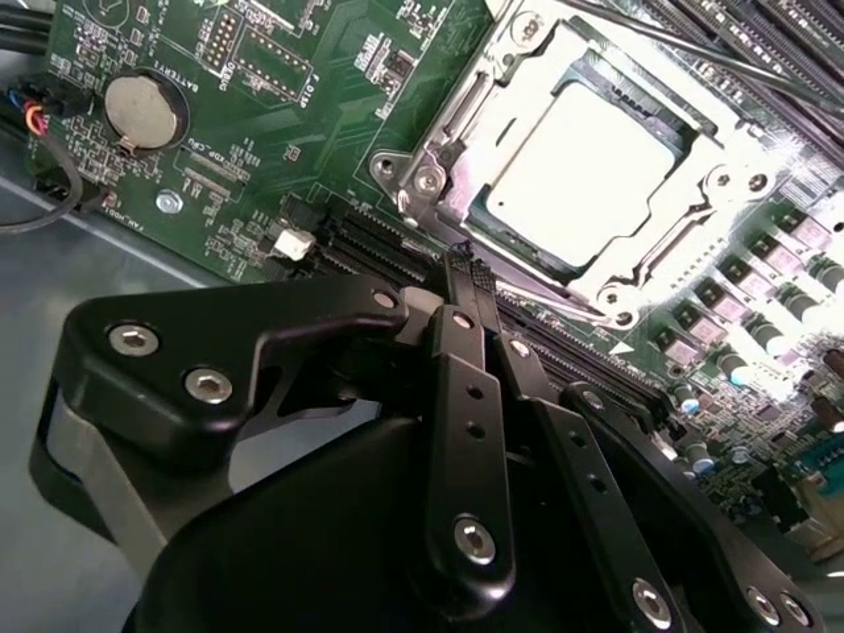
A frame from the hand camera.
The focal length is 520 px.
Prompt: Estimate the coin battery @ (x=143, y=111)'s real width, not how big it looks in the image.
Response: My estimate is 1 inch.

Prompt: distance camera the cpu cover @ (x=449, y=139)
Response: Somewhere near 6 inches.

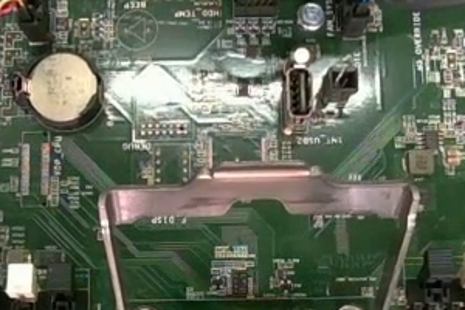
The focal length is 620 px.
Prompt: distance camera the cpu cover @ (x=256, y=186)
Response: Somewhere near 4 inches.

